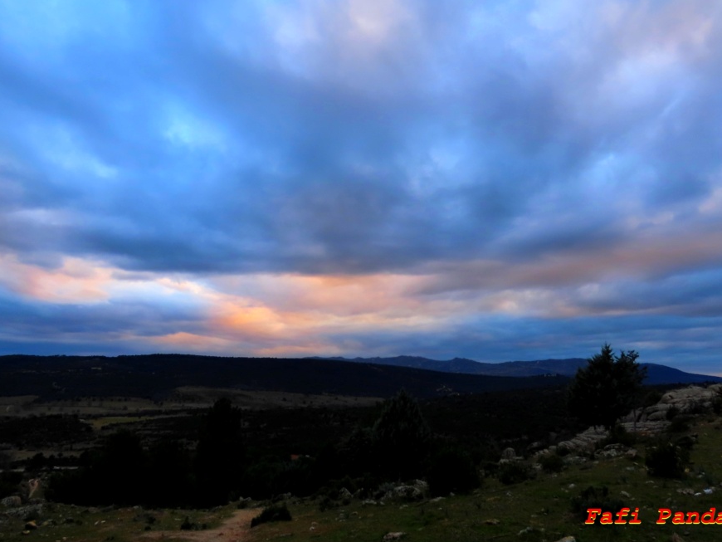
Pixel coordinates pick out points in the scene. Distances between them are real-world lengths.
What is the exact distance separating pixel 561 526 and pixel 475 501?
15.7ft

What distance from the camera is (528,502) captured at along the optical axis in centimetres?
1546

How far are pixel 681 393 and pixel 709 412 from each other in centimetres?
1399

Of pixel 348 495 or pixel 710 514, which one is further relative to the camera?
pixel 348 495

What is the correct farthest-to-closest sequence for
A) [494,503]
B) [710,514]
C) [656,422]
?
[656,422], [494,503], [710,514]

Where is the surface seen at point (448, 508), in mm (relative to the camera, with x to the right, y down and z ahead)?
(2969, 7990, 16560)

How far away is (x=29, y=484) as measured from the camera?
135 feet

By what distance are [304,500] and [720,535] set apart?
2072cm

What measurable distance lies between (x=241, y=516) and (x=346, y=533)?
11620mm

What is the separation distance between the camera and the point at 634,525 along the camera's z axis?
11953 millimetres

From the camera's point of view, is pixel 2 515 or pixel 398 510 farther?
pixel 2 515

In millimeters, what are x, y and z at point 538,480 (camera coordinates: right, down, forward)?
(6961, 8175, 19143)

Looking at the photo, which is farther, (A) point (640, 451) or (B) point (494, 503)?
(A) point (640, 451)

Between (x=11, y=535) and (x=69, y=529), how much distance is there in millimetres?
2098

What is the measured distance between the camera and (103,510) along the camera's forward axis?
29747 mm

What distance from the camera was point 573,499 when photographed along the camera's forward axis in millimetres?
13903

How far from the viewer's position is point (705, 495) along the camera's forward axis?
1365cm

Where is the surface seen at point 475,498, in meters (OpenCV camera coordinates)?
(4.13, 8.18, 17.68)

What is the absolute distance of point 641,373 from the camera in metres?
32.9

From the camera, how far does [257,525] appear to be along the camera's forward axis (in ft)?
68.2

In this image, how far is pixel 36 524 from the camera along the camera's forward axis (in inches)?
929

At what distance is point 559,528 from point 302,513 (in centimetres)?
1367

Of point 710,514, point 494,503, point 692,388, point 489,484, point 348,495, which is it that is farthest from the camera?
point 692,388
